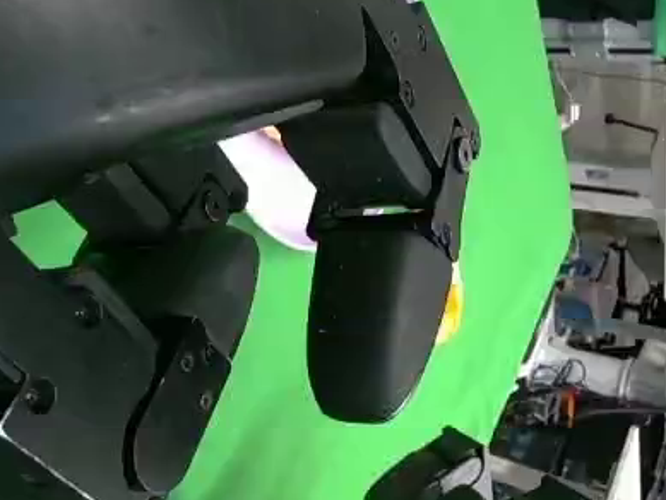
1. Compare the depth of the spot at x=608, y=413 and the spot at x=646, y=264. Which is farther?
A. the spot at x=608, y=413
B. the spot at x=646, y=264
B
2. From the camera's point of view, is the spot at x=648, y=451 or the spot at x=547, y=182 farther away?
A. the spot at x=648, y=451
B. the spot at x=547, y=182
A
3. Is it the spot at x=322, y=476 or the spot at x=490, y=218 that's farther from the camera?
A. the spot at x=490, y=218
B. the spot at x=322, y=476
A
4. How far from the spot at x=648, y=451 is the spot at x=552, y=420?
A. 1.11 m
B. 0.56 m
B
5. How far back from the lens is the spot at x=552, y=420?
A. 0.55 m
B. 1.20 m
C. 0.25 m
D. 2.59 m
D
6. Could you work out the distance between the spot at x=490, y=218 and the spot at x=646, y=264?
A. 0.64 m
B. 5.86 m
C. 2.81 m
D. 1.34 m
C
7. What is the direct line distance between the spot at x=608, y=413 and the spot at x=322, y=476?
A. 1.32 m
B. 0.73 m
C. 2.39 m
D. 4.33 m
C
